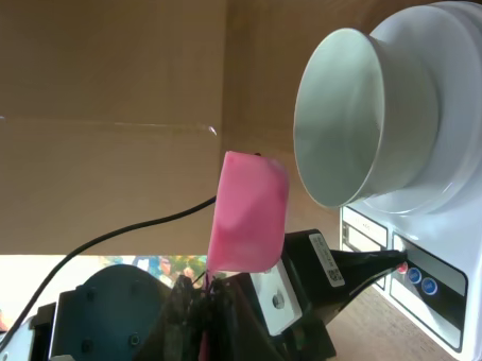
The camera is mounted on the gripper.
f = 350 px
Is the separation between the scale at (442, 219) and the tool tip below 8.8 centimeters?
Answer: No.
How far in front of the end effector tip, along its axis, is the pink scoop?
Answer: 1.5 centimeters.
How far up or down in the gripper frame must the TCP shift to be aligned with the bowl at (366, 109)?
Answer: 0.3 centimeters up.
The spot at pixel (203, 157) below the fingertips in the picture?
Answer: No.
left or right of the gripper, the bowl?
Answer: Right.
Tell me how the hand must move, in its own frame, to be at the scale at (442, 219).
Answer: 14.5 centimeters right, then 4.8 centimeters down, then 11.4 centimeters forward.
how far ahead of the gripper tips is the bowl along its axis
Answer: 19.0 centimeters.
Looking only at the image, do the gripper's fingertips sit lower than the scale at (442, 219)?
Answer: Yes.
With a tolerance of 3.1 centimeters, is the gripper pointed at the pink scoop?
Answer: Yes.
